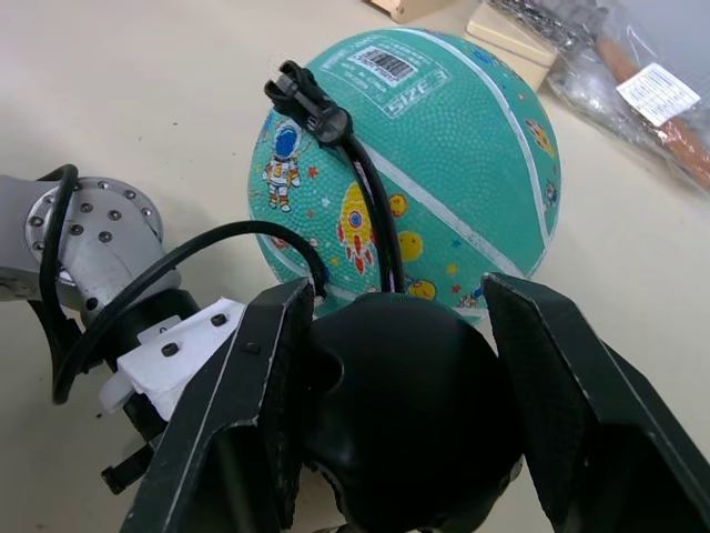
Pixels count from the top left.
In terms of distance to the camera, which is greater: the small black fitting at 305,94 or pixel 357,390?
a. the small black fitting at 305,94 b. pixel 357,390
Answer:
a
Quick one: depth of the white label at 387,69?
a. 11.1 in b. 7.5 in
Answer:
b
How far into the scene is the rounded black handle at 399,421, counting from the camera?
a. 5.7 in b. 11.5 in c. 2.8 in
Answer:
c
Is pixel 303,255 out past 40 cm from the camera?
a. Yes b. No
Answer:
b
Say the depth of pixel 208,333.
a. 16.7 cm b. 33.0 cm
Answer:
a
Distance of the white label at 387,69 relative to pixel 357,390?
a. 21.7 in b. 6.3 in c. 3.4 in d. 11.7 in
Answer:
b
